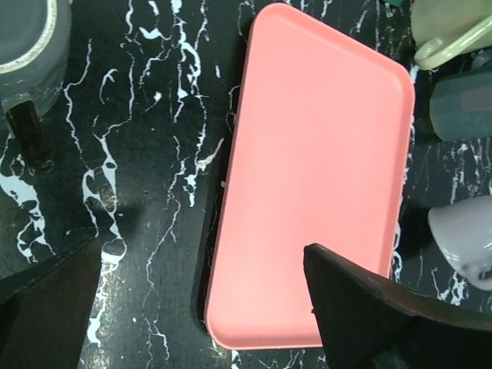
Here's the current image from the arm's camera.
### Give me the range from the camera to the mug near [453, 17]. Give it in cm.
36.5 centimetres from the camera.

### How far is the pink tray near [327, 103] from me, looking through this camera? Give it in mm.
Somewhere near 348 millimetres.

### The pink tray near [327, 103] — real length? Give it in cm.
About 31.1 centimetres.

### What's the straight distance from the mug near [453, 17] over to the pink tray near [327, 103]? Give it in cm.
Roughly 17.0 centimetres.

